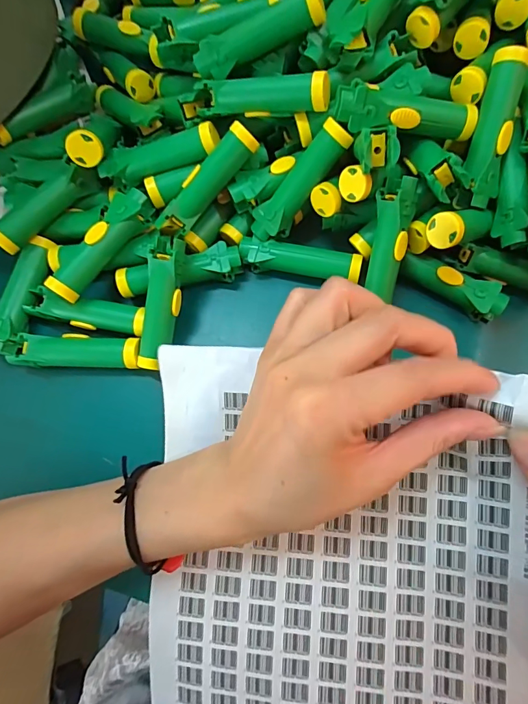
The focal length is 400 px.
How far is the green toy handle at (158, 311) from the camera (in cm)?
25.1
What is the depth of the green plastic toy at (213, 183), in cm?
25.1
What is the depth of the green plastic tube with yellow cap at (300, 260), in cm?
26.8
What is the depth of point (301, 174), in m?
0.244
